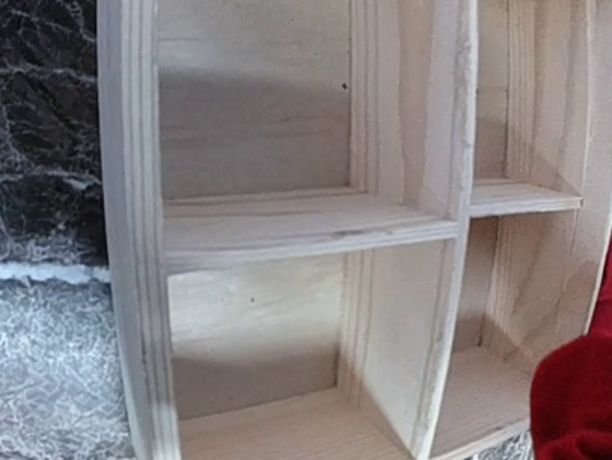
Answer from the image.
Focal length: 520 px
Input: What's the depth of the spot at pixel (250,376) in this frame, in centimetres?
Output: I'd estimate 17.1 centimetres.
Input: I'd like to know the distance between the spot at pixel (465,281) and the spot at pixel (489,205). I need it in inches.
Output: I get 2.7 inches.
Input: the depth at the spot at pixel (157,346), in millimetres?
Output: I'd estimate 96 millimetres.
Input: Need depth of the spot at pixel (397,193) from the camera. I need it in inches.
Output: 5.7 inches, roughly.
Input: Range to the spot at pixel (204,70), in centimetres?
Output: Close to 13.9 centimetres.
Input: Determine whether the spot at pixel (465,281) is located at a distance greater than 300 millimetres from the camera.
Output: no
